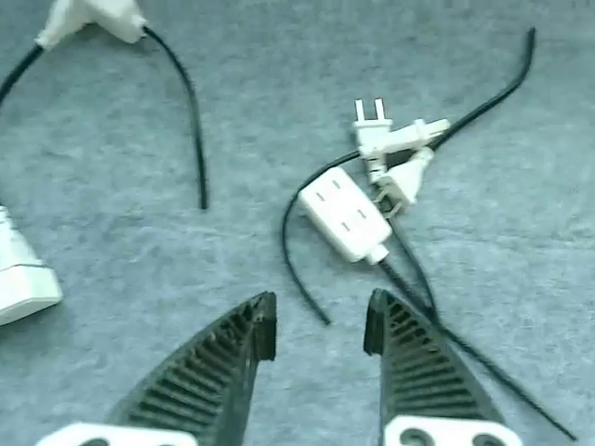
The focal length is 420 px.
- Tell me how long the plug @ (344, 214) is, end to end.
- 6 centimeters.
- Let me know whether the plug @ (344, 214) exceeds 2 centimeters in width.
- Yes.
